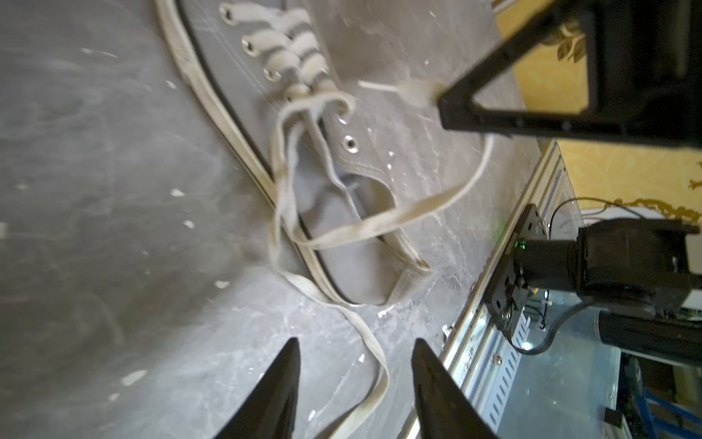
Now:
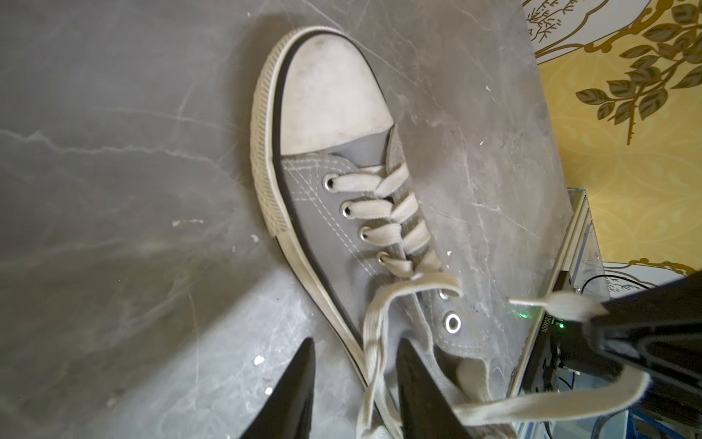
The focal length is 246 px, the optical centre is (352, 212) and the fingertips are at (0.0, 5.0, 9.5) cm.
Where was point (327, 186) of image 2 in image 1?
[225, 17]
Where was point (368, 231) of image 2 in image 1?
[268, 63]
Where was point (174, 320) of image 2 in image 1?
[86, 134]
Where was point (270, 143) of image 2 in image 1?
out of view
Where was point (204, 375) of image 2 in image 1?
[119, 190]
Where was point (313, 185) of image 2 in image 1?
[211, 14]
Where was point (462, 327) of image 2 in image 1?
[360, 149]
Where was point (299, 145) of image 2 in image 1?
out of view
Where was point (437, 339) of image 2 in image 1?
[336, 160]
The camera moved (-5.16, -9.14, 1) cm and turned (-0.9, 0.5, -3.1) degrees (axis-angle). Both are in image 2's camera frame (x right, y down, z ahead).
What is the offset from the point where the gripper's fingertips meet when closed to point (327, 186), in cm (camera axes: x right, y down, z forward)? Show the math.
Same point in image 1: (225, 17)
Lens distortion: small
Corrected for the turn = (225, 17) rotated by (0.9, -0.5, 3.1) degrees = (232, 3)
Shift in y = 3 - 186 = -183 px
Pixels from centre = 3 - 212 = -209 px
Depth = (focal length * move down - pixels from centre * move ahead) / shift = (246 * (-9.14) - (-209) * 1) / (-183) = (-2248.44 - (-209)) / (-183) = -2039.44 / (-183) = 11.1 cm
Right of the camera = (x - centre x) * depth / focal length = (327 - 352) * 11.1 / 246 = -1.1 cm
Down from the camera = (y - centre y) * depth / focal length = (186 - 212) * 11.1 / 246 = -1.2 cm
From the fingertips = (right, down, depth) - fingertips = (-1.1, -1.2, 11.1) - (0.0, 5.0, 9.5) = (-1.1, -6.2, 1.6) cm
Between the fingers? no
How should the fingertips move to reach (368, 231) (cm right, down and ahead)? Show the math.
Same point in image 1: (268, 63)
Lens distortion: small
Corrected for the turn = (268, 63) rotated by (0.9, -0.5, 3.1) degrees = (273, 53)
Shift in y = 53 - 231 = -178 px
Pixels from centre = 53 - 212 = -159 px
Depth = (focal length * move down - pixels from centre * move ahead) / shift = (246 * (-9.14) - (-159) * 1) / (-178) = (-2248.44 - (-159)) / (-178) = -2089.44 / (-178) = 11.7 cm
Right of the camera = (x - centre x) * depth / focal length = (368 - 352) * 11.7 / 246 = 0.8 cm
Down from the camera = (y - centre y) * depth / focal length = (231 - 212) * 11.7 / 246 = 0.9 cm
From the fingertips = (right, down, depth) - fingertips = (0.8, 0.9, 11.7) - (0.0, 5.0, 9.5) = (0.8, -4.1, 2.2) cm
Between the fingers? no
